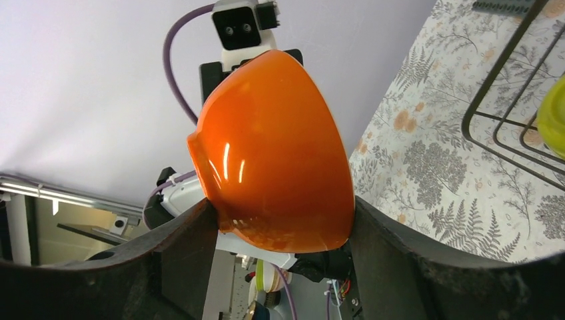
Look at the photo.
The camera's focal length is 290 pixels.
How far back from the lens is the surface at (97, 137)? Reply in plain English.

The surface at (97, 137) is at a depth of 30.7 inches.

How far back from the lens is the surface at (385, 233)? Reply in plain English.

The surface at (385, 233) is at a depth of 3.6 inches.

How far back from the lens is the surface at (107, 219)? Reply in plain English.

The surface at (107, 219) is at a depth of 36.6 inches.

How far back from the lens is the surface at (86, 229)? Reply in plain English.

The surface at (86, 229) is at a depth of 29.9 inches.

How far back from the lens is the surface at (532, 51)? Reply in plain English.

The surface at (532, 51) is at a depth of 14.6 inches.

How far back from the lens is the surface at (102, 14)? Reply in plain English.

The surface at (102, 14) is at a depth of 24.6 inches.

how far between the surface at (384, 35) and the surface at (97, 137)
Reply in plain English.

The vector from the surface at (384, 35) to the surface at (97, 137) has a length of 31.1 inches.

